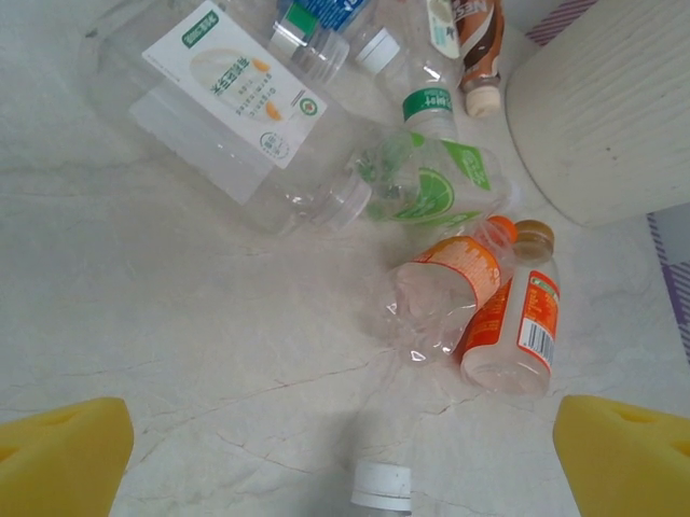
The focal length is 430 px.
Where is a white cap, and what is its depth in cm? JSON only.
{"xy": [381, 485], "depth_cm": 21.2}
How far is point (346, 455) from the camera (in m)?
0.252
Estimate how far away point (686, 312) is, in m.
0.611
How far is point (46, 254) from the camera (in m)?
0.200
